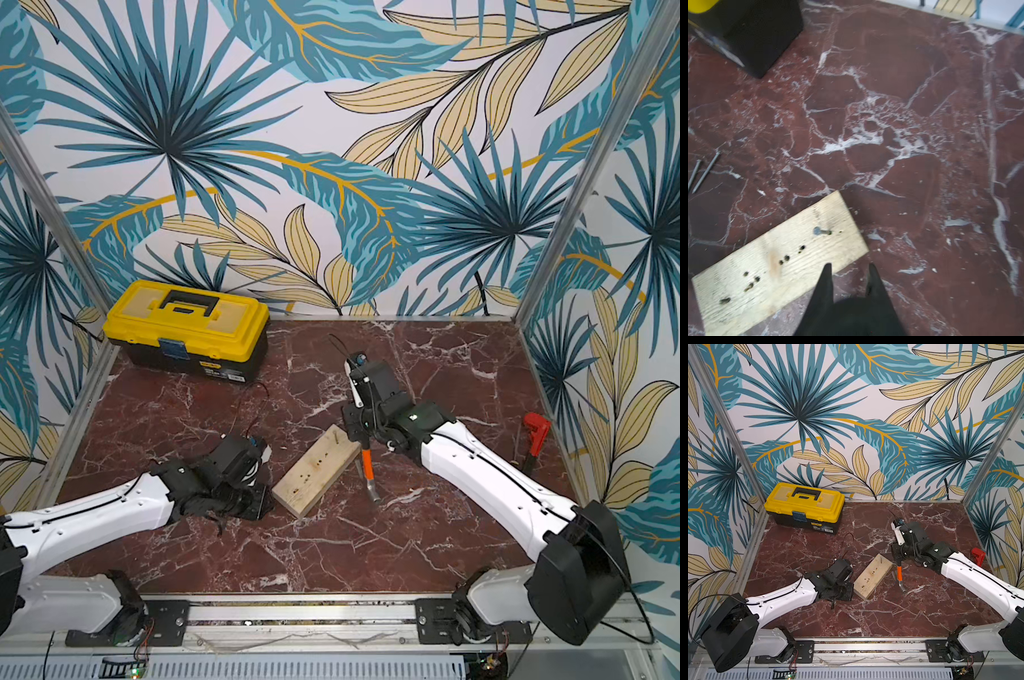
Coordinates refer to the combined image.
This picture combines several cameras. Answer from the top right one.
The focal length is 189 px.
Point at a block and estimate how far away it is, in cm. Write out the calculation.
Pixel: (782, 268)
Edges: (701, 315), (854, 221)
Apparent span = √((854 − 701)² + (315 − 221)²) = 180 px
True span ≈ 20.3 cm
Distance = focal length × true span ÷ apparent span = 189 × 20.3 ÷ 180 = 21.3 cm
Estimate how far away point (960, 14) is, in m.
0.380
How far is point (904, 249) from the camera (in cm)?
25.7
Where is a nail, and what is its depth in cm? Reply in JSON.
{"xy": [819, 232], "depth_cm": 23.1}
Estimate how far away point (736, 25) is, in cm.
25.0
